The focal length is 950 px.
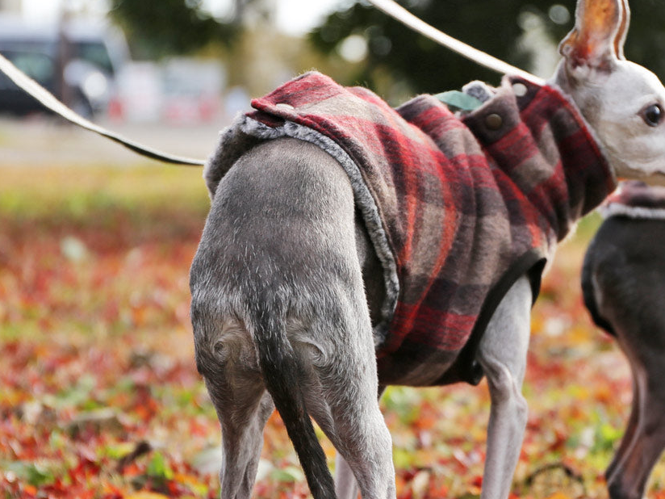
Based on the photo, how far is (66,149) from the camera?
1632 centimetres

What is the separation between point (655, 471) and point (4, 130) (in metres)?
18.9

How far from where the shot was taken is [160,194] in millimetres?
10616

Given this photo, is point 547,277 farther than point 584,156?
Yes

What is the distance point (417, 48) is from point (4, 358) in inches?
202

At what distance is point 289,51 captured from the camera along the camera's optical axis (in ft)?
104

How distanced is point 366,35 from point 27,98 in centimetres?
2226

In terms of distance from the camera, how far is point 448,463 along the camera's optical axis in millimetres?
3800

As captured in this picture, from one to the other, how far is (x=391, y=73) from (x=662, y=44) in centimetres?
250

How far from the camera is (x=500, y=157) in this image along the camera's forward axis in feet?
8.15

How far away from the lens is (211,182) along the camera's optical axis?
7.12 ft

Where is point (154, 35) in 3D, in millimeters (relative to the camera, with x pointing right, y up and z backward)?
(-1781, 2147, -9612)

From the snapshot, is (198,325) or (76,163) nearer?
(198,325)

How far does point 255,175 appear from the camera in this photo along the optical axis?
6.37 ft

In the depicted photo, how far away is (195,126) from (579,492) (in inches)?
1002

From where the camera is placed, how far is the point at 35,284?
638cm

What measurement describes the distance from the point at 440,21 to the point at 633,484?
629 cm

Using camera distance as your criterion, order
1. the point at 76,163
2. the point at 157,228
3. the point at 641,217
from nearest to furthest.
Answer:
1. the point at 641,217
2. the point at 157,228
3. the point at 76,163

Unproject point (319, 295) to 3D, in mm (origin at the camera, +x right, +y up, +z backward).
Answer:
(-26, -90, -1839)

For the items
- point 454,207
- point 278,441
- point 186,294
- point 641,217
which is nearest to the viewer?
point 454,207

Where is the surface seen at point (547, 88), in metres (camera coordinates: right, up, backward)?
(0.59, 0.44, -2.59)

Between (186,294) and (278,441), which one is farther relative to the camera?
(186,294)

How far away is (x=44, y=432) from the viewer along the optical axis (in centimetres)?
394
